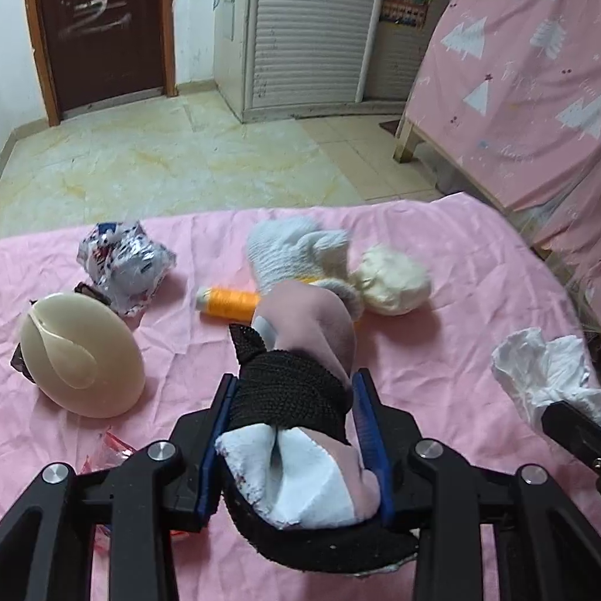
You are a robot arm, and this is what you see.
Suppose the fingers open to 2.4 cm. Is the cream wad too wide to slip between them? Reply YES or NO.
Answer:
YES.
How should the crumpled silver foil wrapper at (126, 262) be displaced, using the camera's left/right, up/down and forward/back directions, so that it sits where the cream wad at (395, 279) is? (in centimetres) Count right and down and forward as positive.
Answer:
+17.1, +1.2, -0.2
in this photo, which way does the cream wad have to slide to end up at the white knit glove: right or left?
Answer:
left
